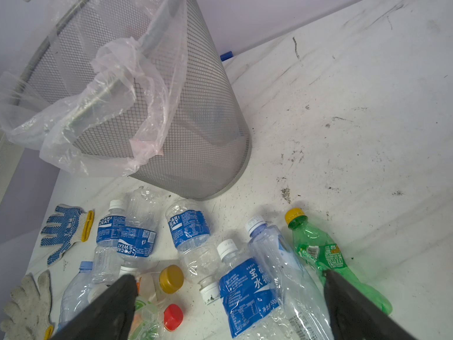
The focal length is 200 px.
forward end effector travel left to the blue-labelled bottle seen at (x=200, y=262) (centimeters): 17
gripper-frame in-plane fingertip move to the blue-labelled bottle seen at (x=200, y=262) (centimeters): 4 to the left, then 19 down
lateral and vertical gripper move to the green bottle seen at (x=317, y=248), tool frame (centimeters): 12 to the right, then 11 down
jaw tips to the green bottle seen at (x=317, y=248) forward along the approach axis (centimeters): 12
